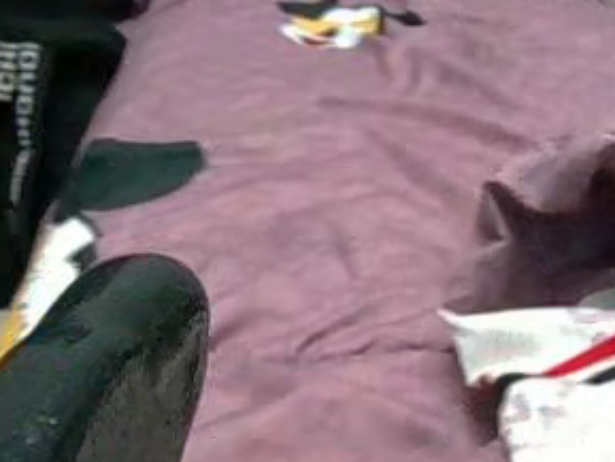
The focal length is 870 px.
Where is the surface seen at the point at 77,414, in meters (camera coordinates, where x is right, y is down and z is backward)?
(-0.017, 0.014, -0.069)

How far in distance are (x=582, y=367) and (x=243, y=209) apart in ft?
0.740

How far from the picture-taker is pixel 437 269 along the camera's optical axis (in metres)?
0.382

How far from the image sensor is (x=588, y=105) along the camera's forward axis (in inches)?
21.24

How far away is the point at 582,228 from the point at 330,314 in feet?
0.358

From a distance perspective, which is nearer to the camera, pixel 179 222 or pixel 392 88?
pixel 179 222

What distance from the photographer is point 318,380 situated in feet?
0.997

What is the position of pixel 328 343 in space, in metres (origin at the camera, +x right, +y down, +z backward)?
(0.008, 0.043, -0.330)

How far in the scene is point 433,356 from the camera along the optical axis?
1.043ft

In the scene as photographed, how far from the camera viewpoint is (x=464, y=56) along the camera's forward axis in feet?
2.147

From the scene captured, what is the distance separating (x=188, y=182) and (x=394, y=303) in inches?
6.83

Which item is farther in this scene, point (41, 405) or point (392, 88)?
point (392, 88)

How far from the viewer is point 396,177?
462mm

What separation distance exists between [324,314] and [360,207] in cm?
9.8

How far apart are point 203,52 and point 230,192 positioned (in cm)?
26.0

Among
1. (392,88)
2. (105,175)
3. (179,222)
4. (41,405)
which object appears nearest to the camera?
(41,405)

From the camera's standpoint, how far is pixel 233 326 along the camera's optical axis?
1.139ft

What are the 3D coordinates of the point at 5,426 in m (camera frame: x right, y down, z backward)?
(-0.022, 0.014, -0.067)

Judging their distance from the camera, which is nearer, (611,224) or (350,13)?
(611,224)

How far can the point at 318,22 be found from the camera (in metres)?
0.761

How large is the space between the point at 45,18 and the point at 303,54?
53.2 centimetres

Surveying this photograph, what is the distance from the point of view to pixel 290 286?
372 mm

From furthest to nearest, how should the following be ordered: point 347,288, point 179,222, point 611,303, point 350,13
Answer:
point 350,13, point 179,222, point 347,288, point 611,303
